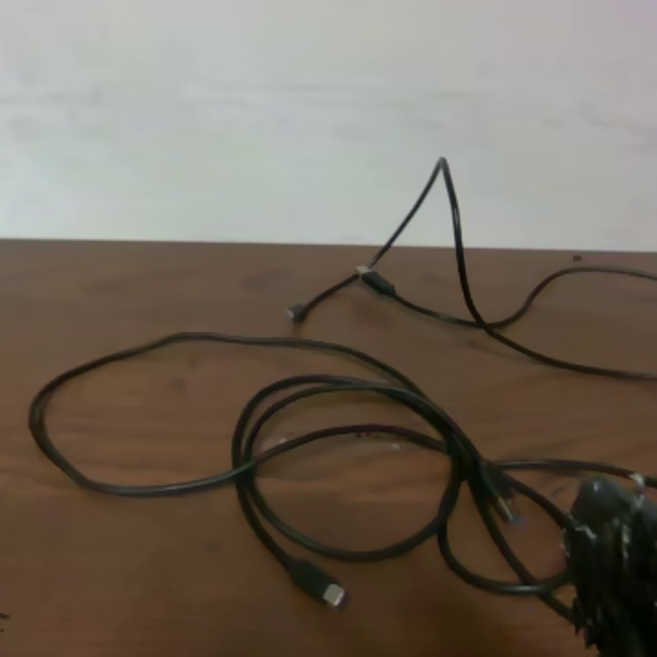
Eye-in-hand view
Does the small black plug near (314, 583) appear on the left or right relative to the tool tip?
Right.
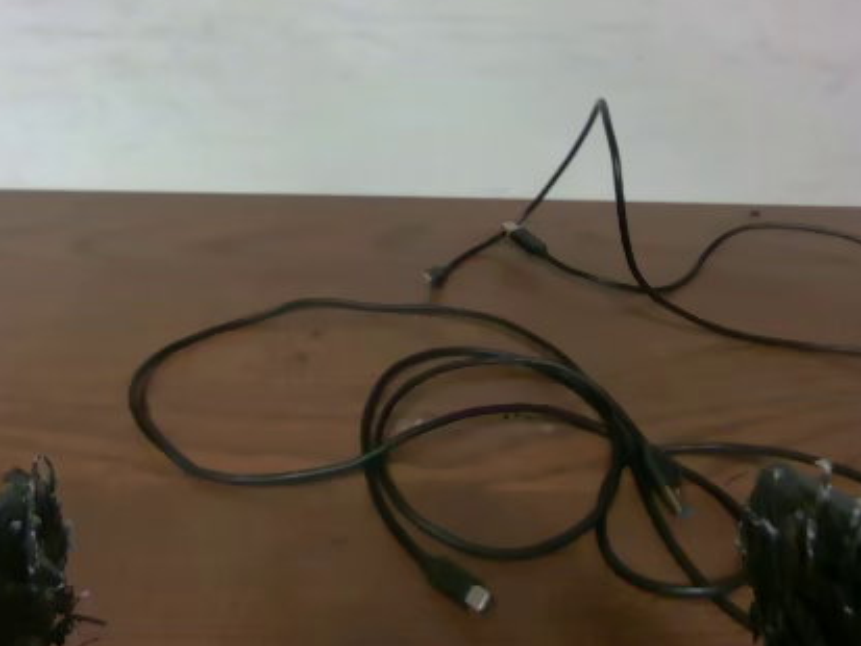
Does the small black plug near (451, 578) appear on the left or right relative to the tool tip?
Right.
